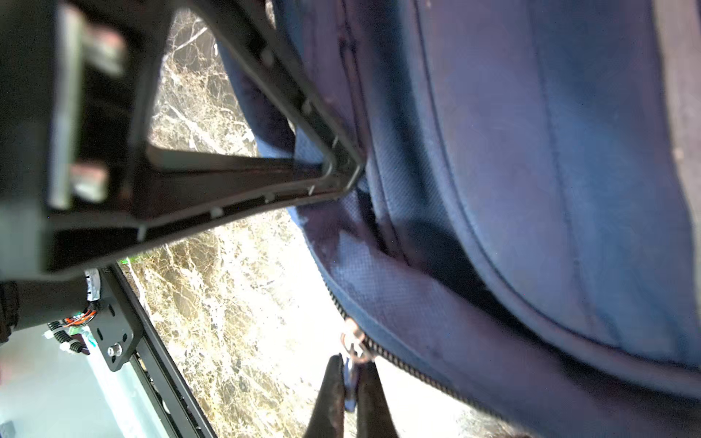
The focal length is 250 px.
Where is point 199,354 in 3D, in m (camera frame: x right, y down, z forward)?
(-0.142, 0.115, 0.235)

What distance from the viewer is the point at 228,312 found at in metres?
0.218

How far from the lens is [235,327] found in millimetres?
215

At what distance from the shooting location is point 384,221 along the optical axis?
84mm

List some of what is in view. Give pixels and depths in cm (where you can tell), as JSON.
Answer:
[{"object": "black zipper track", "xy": [402, 365]}, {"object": "student bag", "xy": [531, 152], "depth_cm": 6.7}, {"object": "bright marble table", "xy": [228, 287], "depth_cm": 21.7}]

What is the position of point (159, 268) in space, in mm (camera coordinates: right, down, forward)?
(-196, 41, 256)

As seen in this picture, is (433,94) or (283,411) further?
(283,411)

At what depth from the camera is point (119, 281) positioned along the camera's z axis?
11.17 inches

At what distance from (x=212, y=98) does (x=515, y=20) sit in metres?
0.231

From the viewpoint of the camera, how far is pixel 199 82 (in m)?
0.224

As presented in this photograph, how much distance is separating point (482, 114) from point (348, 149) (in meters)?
0.038

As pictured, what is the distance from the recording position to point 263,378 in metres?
0.204

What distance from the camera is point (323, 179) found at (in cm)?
7.9

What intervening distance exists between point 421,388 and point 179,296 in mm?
233

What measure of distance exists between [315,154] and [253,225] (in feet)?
0.465

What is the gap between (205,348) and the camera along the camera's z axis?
23.1 cm

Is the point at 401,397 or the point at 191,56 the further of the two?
the point at 191,56

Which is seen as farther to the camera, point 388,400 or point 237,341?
point 237,341
